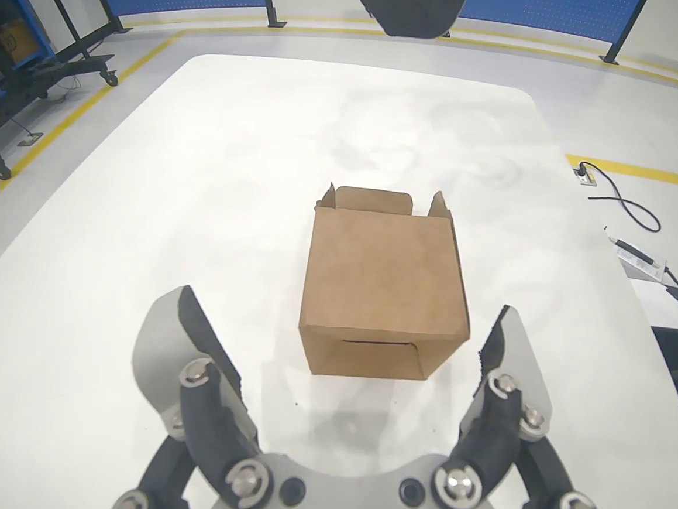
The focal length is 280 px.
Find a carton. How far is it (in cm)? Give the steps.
Location: (383, 291)
Edges: (305, 279), (464, 288)
Apparent size = √((464 - 305)² + (288 - 279)²) = 159 px
True size ≈ 7.9 cm
Depth = focal length · true size / apparent size = 280 · 7.9 / 159 = 13.9 cm
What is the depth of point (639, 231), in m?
1.14
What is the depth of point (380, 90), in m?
0.42
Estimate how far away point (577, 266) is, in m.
0.26
